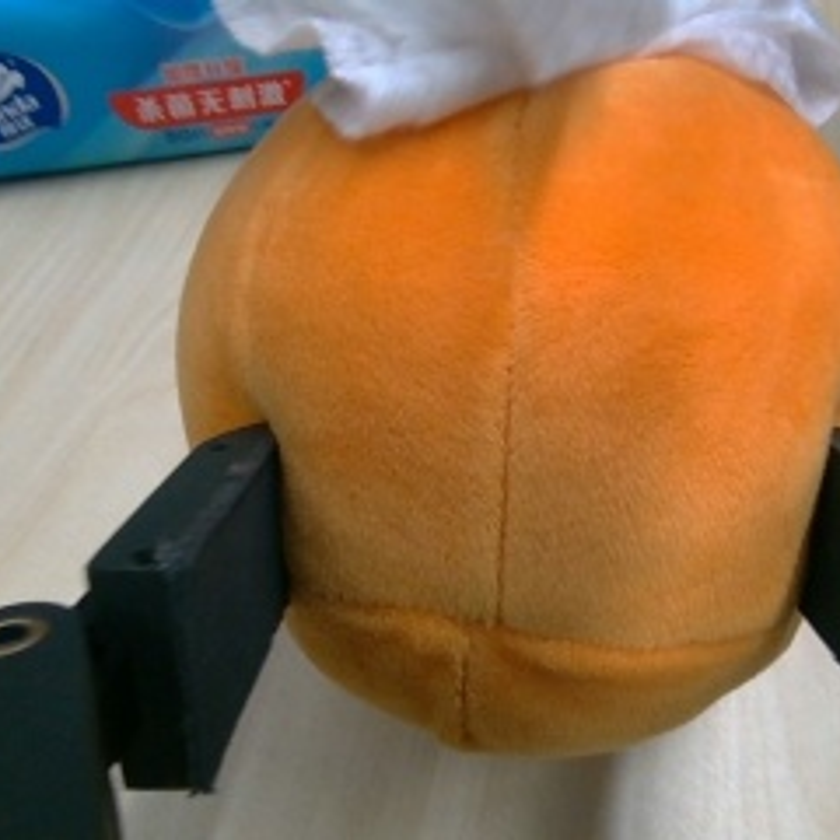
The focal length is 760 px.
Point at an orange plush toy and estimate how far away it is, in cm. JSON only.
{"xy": [547, 313], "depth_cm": 7.2}
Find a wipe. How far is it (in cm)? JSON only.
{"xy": [428, 57], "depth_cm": 7.8}
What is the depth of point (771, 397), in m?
0.075
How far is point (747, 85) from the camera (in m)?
0.085
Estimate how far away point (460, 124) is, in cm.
8.0
